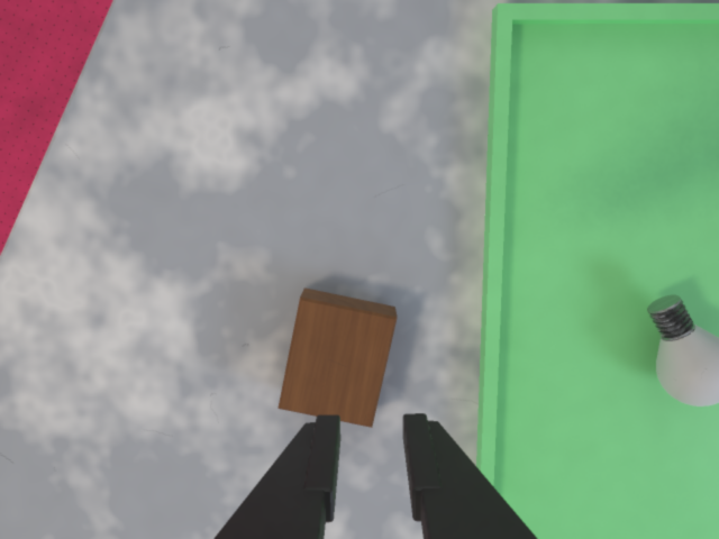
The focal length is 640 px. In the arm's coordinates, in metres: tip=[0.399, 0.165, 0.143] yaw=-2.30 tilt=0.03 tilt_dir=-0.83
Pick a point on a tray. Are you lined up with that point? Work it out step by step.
Tray: at (594, 266)
Where the gripper would land: (368, 314)
Error right in the image ≈ 0.098 m
Error up in the image ≈ 0.015 m
Image right, in the arm's axes = (cos(yaw), sin(yaw)) = (cos(-2.30), sin(-2.30)) = (-0.666, -0.746)
Image up, in the arm's axes = (-sin(yaw), cos(yaw)) = (0.746, -0.666)
Move = error right × image right + error up × image up = 0.098 × (-0.666, -0.746) + 0.015 × (0.746, -0.666) = (-0.054, -0.083) m
Goal = tip + move = (0.399, 0.165) + (-0.054, -0.083) = (0.345, 0.082) m
Distance to move = √((-0.054)² + (-0.083)²) = 0.099 m
Lined up (within 0.02 m)? 0.099 ≥ 0.02, so no
